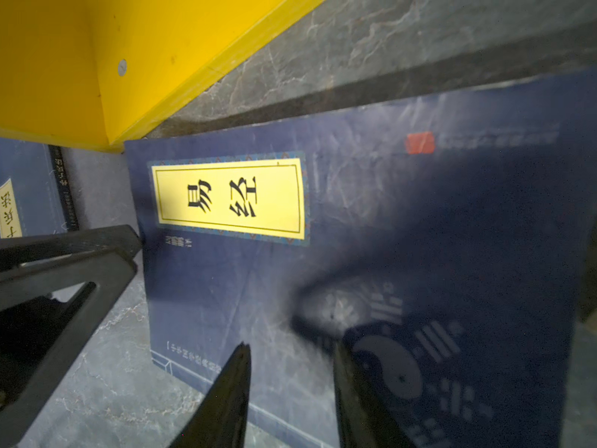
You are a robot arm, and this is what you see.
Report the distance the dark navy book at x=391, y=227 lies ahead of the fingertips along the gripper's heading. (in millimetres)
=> The dark navy book at x=391, y=227: 6 millimetres.
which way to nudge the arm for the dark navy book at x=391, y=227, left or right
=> Going by the photo, right.
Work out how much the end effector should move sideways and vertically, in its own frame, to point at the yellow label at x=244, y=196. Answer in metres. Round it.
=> Move the gripper 0.02 metres to the left and 0.05 metres up.
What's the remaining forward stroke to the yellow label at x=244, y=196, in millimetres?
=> 36 millimetres more.
